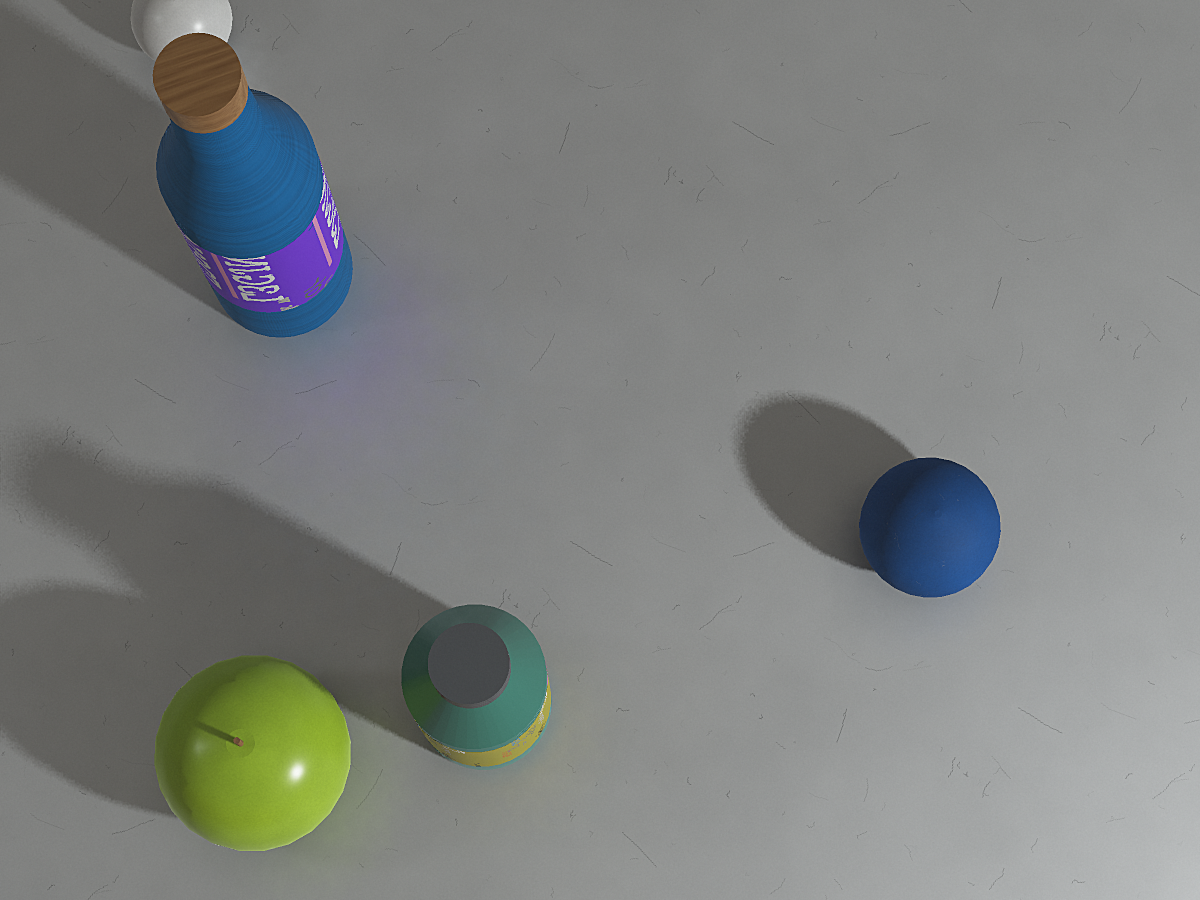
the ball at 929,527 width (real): 2.2 inches
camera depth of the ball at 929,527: 39.9 inches
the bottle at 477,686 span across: 2.1 inches
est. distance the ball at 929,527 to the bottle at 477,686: 7.8 inches
